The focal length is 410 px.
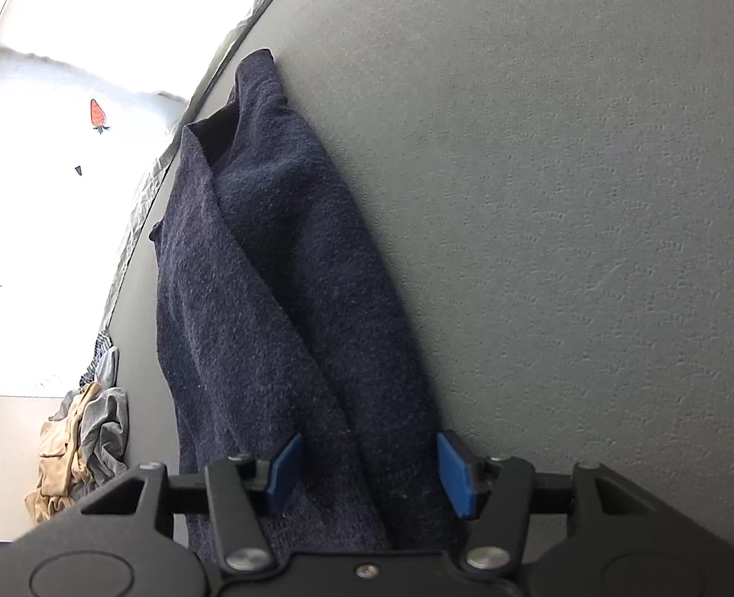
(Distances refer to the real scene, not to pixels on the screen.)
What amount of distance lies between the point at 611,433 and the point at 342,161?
8.50 inches

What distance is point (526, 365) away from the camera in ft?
0.47

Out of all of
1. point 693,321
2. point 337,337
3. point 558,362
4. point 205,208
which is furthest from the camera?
point 205,208

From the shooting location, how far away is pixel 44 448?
634 mm

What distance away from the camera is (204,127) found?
1.076ft

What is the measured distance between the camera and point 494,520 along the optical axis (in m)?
0.06

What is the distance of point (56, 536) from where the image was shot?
0.151ft

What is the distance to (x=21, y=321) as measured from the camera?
73.6 cm

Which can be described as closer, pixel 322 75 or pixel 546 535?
pixel 546 535

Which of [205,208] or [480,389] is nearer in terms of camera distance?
[480,389]

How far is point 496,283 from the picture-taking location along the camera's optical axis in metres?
0.16

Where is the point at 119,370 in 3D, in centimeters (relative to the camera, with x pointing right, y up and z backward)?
(-48.4, -12.8, -68.4)

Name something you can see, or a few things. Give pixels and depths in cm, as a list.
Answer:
- carrot sticker (98,115): 51.8 cm

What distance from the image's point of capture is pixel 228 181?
9.71 inches

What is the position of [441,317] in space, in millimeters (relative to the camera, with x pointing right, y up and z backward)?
(32, -8, -176)

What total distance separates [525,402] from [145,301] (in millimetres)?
598

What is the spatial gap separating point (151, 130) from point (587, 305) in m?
0.71

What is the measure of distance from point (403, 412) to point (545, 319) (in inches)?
2.46
